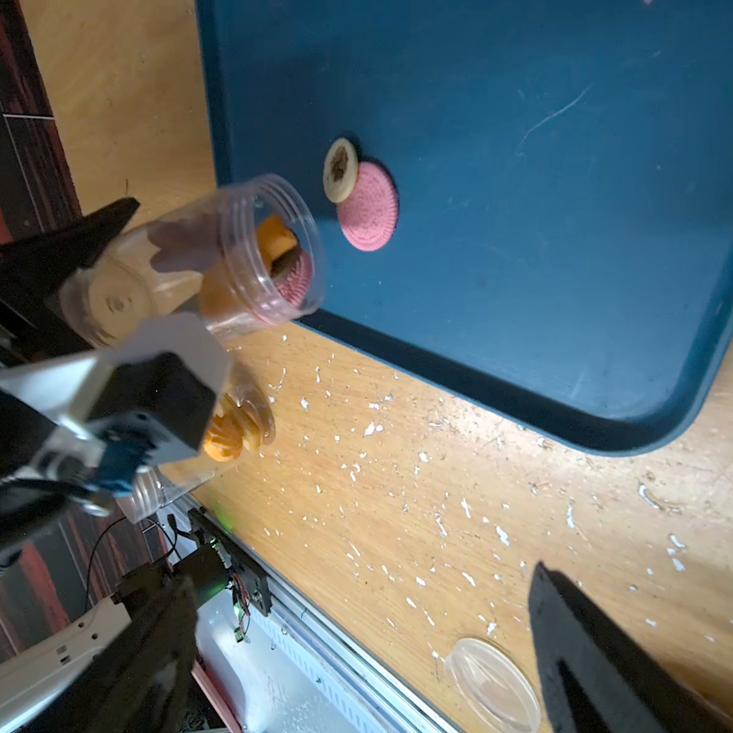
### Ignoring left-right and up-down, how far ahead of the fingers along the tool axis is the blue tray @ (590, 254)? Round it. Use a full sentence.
In the gripper's forward direction, the gap from the tips to the blue tray @ (590, 254) measures 10 cm.

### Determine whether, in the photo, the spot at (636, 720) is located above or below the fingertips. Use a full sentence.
In the photo, the spot at (636, 720) is below the fingertips.

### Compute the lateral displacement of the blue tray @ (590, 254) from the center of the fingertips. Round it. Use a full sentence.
The left/right gap between the gripper fingers and the blue tray @ (590, 254) measures 9 cm right.

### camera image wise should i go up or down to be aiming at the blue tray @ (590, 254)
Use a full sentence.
Per the wrist feed, pointing the jaws at the blue tray @ (590, 254) needs a move up.

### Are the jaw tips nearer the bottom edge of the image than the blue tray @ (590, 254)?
Yes.

